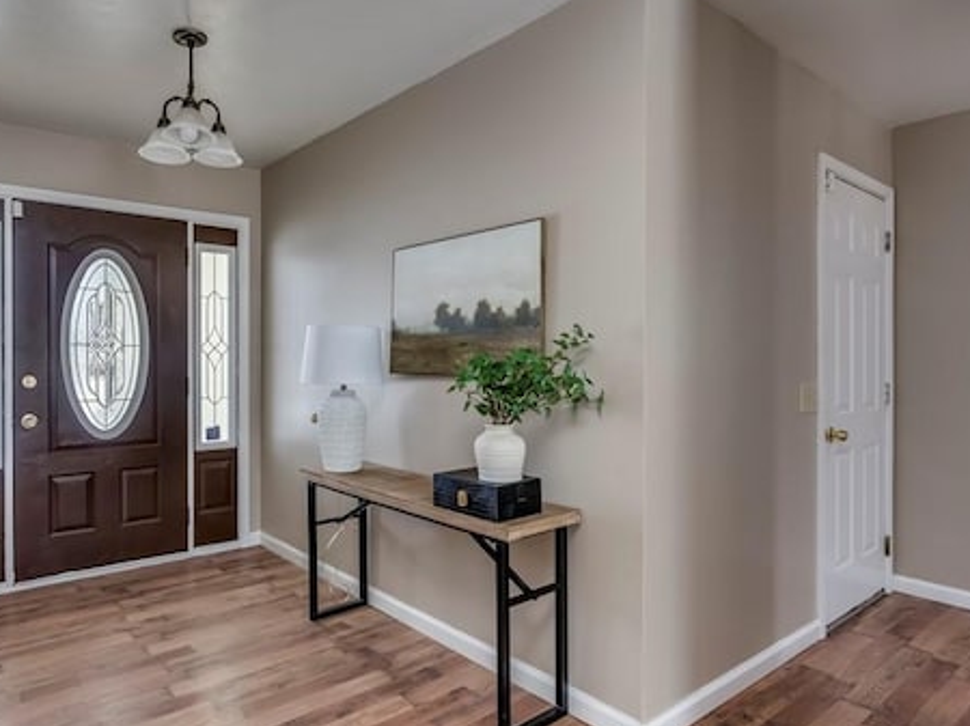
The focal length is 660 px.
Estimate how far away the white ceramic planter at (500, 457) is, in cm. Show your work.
Edges: (499, 423), (499, 483)
True span ≈ 20.4 cm
Apparent span = 483 - 423 = 60 px
Distance from the camera = focal length · true span / apparent span = 660 · 20.4 / 60 = 224.4 cm
